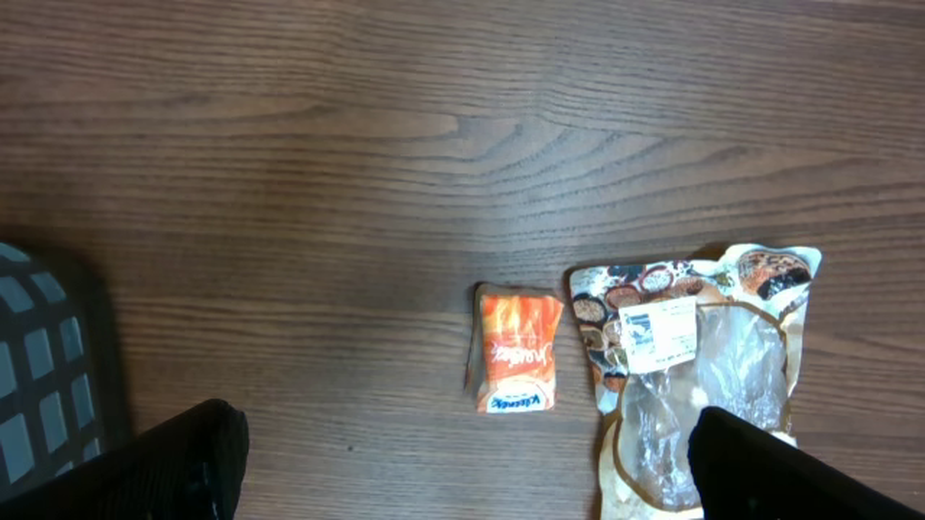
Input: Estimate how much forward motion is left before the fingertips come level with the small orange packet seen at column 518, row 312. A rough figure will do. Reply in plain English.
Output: For the fingertips to be even with the small orange packet seen at column 518, row 312, the arm must advance 0.16 metres.
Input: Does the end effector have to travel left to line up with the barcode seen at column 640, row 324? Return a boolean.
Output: false
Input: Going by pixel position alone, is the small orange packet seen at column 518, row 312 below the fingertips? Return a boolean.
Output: False.
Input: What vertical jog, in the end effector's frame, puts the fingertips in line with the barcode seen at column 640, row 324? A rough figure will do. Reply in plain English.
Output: The TCP, moving up or down in the gripper frame to center on the barcode seen at column 640, row 324, needs to go 0.09 metres down.
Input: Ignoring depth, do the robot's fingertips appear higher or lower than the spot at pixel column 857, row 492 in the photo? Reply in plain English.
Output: In the photo, the robot's fingertips appear higher than the spot at pixel column 857, row 492.
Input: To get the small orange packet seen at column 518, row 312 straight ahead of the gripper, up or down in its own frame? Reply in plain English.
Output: In the gripper's own frame, pointing straight at the small orange packet seen at column 518, row 312 requires the gripper to move down.
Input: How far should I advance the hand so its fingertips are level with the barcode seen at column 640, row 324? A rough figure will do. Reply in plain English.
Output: To be level with the barcode seen at column 640, row 324, the gripper must still advance 0.17 metres.
